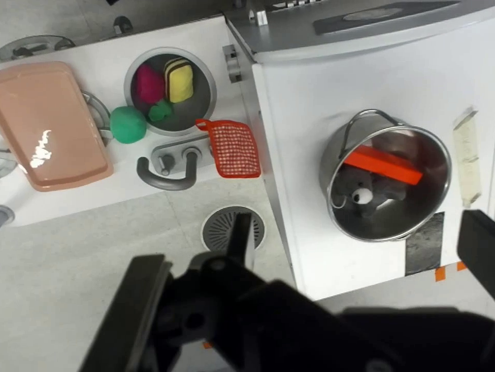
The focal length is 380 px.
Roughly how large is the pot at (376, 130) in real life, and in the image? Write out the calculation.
Real size ~ 12.4 cm
Opposite edges: (322, 155), (440, 205)
Size in pixels = sqrt((440 - 322)**2 + (205 - 155)**2) = 128 px
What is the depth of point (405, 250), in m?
0.457
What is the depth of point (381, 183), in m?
0.372
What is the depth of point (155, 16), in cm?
105.3
